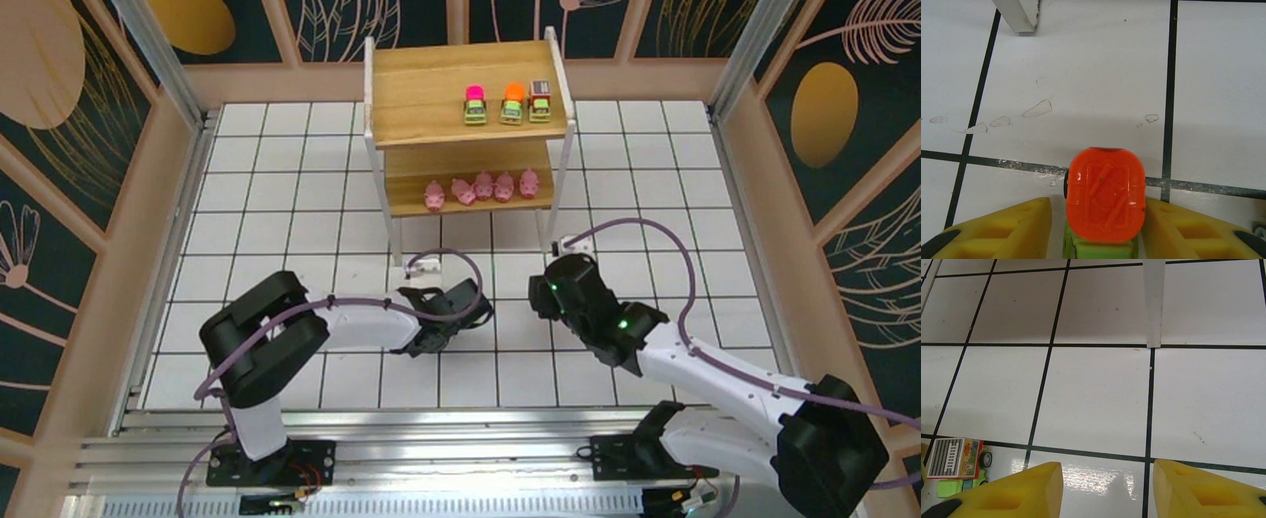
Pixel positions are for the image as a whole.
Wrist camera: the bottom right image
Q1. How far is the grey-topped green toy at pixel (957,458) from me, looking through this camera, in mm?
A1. 183 mm

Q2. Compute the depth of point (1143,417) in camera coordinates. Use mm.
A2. 201 mm

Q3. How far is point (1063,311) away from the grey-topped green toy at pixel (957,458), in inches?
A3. 7 in

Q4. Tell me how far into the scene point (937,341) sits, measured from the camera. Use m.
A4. 0.28 m

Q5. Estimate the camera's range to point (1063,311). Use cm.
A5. 26 cm

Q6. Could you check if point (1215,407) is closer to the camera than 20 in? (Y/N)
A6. Y

